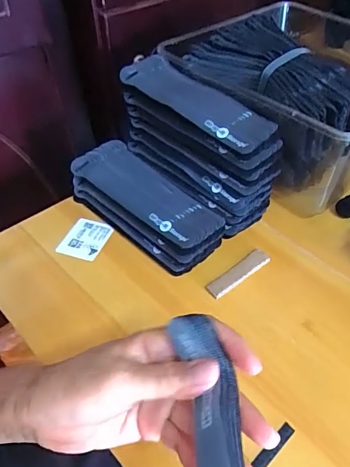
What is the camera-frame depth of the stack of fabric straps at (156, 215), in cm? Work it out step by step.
Edge pixels: (82, 155), (208, 255)
True size across the view ≈ 19.7 cm
Apparent size = √((208 - 82)² + (255 - 155)²) = 161 px
Focal length ≈ 380 px
Distance = focal length × true size / apparent size = 380 × 19.7 / 161 = 46.5 cm
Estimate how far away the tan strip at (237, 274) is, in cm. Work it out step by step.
Edge pixels: (209, 294), (265, 252)
True size across the view ≈ 8.0 cm
Apparent size = √((265 - 209)² + (294 - 252)²) = 70 px
Distance = focal length × true size / apparent size = 380 × 8.0 / 70 = 43.4 cm
